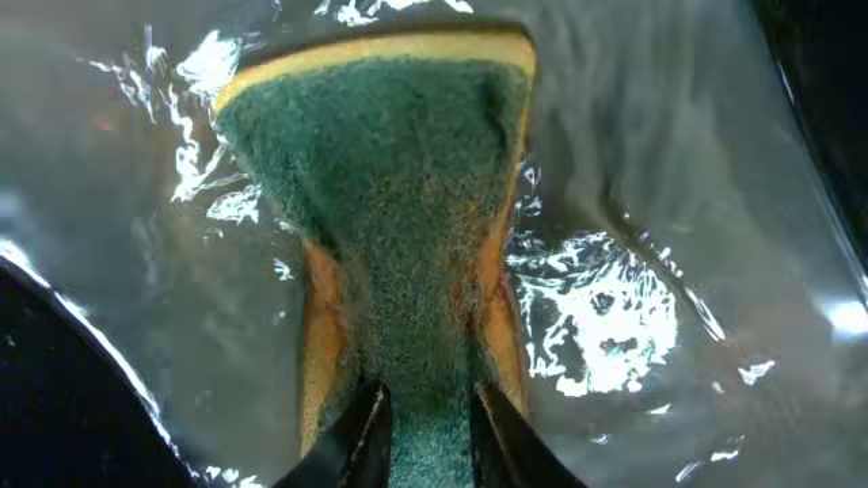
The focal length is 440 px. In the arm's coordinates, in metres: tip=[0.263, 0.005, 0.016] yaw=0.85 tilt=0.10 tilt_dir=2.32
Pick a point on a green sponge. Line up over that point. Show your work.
Green sponge: at (375, 134)
Spot straight below the gripper: (429, 403)
Offset right in the image ≈ -0.011 m
Offset up in the image ≈ 0.055 m
Image right, in the arm's axes = (cos(yaw), sin(yaw)) = (cos(0.85), sin(0.85)) = (0.660, 0.751)
Image up, in the arm's axes = (-sin(yaw), cos(yaw)) = (-0.751, 0.660)
Move = offset right * image right + offset up * image up = -0.011 * (0.660, 0.751) + 0.055 * (-0.751, 0.660) = (-0.049, 0.028) m
Goal = tip + move = (0.263, 0.005) + (-0.049, 0.028) = (0.214, 0.033) m
Length of the move = sqrt((-0.049)^2 + 0.028^2) = 0.056 m
Lined up already (within 0.02 m)? 0.056 >= 0.02, so no
